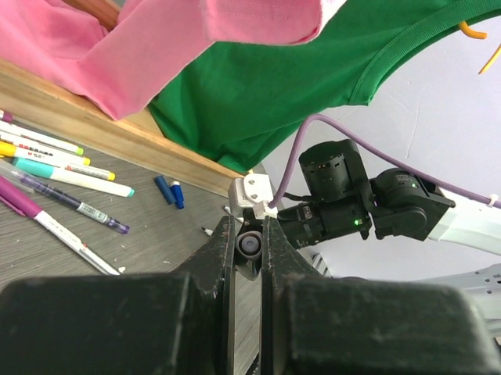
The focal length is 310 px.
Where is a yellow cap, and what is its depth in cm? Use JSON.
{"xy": [8, 150], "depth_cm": 26.5}
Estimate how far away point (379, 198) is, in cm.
36.3
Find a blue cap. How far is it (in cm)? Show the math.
Pixel: (160, 181)
Edge pixels: (157, 177), (172, 202)
Size in pixels = sqrt((172 - 157)^2 + (202 - 177)^2) = 29 px
Actual size ≈ 4.0 cm
Depth = focal length * actual size / size in pixels = 310 * 4.0 / 29 = 42.8 cm
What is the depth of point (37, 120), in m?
0.300
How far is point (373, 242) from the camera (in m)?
0.777
